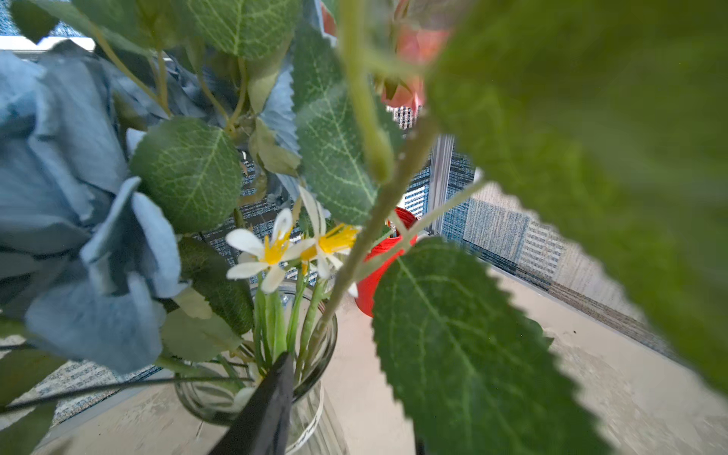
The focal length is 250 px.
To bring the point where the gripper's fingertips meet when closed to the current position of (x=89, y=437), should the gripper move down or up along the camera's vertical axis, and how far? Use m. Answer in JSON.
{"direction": "down", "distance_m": 0.194}

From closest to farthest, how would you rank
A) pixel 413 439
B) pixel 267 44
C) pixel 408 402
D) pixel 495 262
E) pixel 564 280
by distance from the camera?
pixel 408 402 → pixel 267 44 → pixel 413 439 → pixel 564 280 → pixel 495 262

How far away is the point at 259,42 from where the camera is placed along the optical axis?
0.080 meters

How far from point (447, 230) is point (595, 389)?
0.422 m

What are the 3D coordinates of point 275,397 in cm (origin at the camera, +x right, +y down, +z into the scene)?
(-2.2, 4.7, 7.3)

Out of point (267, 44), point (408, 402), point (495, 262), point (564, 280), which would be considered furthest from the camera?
point (495, 262)

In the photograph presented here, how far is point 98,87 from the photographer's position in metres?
0.080

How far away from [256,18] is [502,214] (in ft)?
2.003

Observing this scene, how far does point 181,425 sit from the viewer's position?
12.26 inches

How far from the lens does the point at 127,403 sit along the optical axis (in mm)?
336

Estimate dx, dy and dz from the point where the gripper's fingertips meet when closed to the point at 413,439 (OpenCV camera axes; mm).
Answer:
(69, 181, 192)

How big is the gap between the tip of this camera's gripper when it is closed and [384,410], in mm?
280

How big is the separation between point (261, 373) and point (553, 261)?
1.901 feet

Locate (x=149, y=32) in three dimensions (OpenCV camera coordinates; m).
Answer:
(-0.067, -0.058, 0.084)

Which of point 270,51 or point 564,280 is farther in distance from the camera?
point 564,280

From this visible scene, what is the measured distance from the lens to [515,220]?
545 millimetres

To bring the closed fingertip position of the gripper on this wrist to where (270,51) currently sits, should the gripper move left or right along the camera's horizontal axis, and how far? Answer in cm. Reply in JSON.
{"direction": "left", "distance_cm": 2.6}

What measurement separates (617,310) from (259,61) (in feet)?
2.091

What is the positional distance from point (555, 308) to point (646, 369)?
0.376ft

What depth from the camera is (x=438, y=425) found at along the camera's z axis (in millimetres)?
45

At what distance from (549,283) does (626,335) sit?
0.138 metres

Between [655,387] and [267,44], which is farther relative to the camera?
[655,387]

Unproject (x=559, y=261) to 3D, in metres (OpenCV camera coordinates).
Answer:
(0.404, 0.075, 0.494)

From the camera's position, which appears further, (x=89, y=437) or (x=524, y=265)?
(x=524, y=265)

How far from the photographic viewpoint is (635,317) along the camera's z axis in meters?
0.424

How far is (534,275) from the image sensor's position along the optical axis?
0.544m

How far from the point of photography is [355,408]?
318 millimetres
